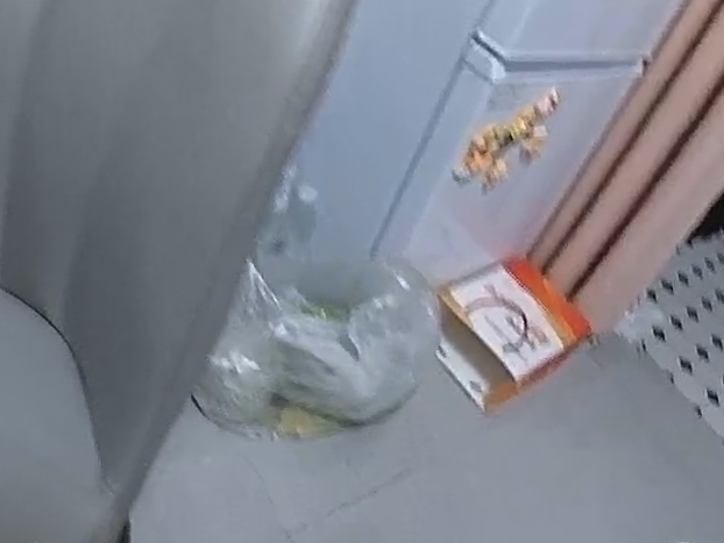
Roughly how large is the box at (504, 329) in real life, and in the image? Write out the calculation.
Actual span: about 22.1 cm
Opposite edges: (467, 279), (541, 379)
Span in pixels = sqrt((541 - 467)^2 + (379 - 279)^2) = 124 px
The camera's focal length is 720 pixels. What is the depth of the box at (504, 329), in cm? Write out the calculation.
Distance from the camera = focal length * actual span / span in pixels = 720 * 22.1 / 124 = 128.3 cm
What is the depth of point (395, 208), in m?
1.03
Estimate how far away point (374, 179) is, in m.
1.04
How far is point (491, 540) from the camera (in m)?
1.08
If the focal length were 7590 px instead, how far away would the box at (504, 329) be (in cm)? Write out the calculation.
Distance from the camera = focal length * actual span / span in pixels = 7590 * 22.1 / 124 = 1352.7 cm
